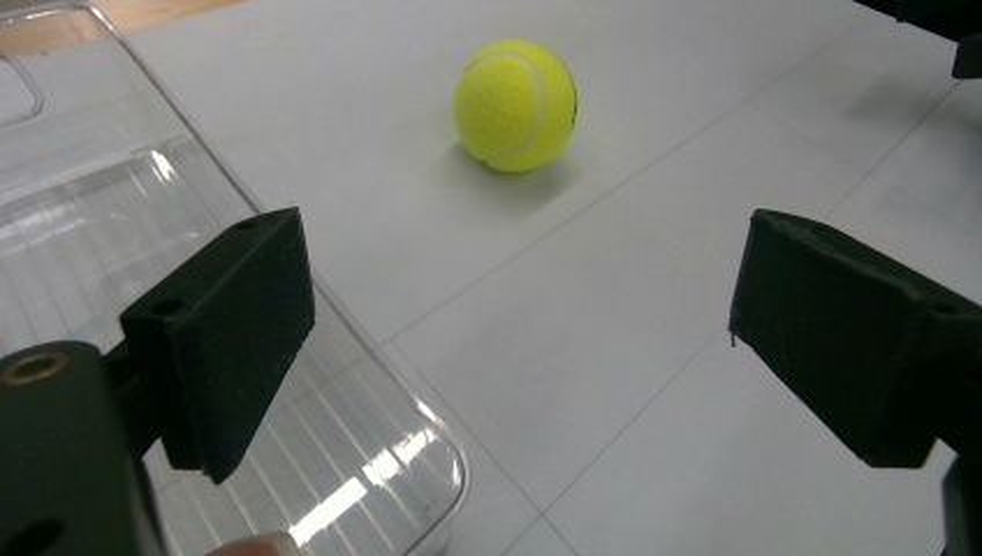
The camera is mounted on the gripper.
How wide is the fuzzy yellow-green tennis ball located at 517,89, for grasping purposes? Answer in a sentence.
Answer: It's about 6.1 centimetres across.
